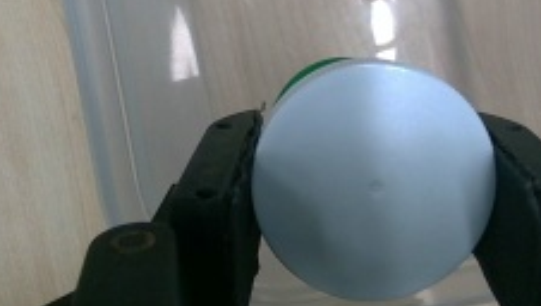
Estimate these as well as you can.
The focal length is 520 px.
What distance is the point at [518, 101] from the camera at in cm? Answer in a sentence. Relative to the camera, the point at [518, 101] sits at a depth of 19.5 cm.
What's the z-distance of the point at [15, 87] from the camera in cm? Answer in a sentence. The z-distance from the camera to the point at [15, 87] is 20.3 cm.
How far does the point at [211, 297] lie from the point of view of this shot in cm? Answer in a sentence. From where the picture was taken, the point at [211, 297] is about 7.7 cm away.
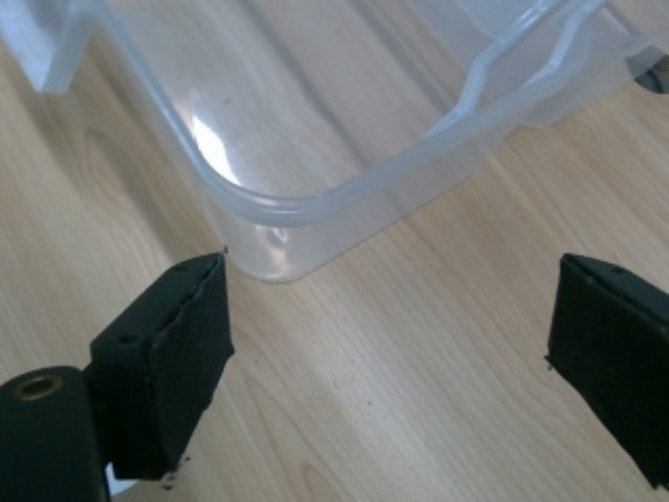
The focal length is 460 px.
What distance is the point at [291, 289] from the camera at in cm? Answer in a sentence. Relative to the camera, the point at [291, 289] sits at a depth of 24.3 cm.
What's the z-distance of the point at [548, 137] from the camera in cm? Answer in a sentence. The z-distance from the camera to the point at [548, 137] is 30.8 cm.
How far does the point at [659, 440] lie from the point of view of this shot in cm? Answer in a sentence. From where the picture was taken, the point at [659, 440] is about 6.8 cm away.
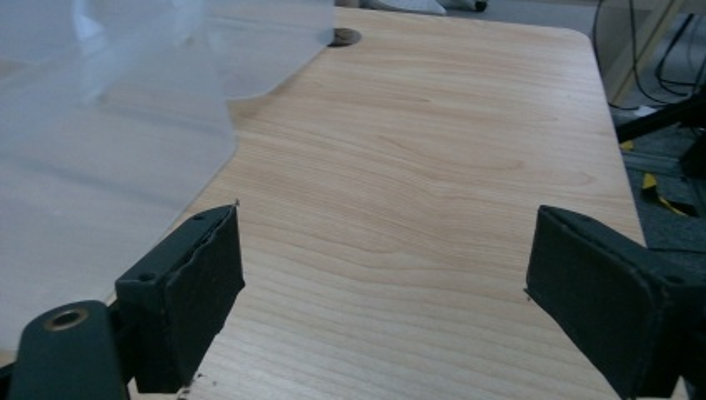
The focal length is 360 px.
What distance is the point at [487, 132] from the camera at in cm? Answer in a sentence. Relative to the camera, the point at [487, 132] sits at a depth of 26.5 cm.
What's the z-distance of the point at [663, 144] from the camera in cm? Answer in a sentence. The z-distance from the camera to the point at [663, 144] is 125.3 cm.
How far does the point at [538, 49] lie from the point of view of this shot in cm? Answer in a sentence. From where the picture was taken, the point at [538, 49] is about 35.5 cm away.
